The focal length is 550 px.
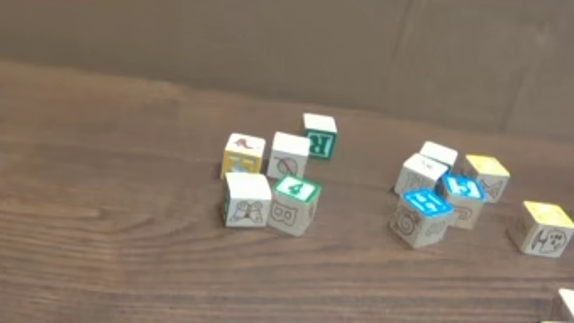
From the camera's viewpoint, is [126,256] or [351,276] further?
[351,276]

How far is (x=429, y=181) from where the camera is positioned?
0.468 m

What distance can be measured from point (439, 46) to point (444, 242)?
0.261 metres

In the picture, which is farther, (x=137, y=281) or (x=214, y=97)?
(x=214, y=97)

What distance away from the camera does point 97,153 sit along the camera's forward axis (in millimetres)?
453

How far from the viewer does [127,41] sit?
60.6 centimetres

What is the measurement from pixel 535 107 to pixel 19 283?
57.4cm

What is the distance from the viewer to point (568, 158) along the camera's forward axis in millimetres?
631

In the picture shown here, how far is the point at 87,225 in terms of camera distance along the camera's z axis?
0.369 metres

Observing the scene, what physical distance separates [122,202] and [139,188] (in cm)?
2.3

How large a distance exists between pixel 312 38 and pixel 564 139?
12.68 inches

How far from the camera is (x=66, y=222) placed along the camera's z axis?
366 millimetres

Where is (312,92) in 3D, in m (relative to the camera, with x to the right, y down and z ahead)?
(0.027, -0.079, 0.639)

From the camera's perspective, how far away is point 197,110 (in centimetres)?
56.0

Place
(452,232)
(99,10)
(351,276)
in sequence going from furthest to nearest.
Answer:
1. (99,10)
2. (452,232)
3. (351,276)

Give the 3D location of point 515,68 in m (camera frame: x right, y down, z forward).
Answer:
(0.248, -0.102, 0.632)

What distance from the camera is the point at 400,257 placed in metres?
0.410

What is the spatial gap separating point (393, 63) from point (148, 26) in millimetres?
275

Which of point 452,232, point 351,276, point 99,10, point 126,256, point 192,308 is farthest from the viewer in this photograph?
point 99,10

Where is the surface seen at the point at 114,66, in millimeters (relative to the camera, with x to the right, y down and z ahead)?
(-200, -110, 620)

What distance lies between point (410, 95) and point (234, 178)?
0.310 metres

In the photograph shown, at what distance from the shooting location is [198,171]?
458mm

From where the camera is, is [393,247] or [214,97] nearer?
[393,247]
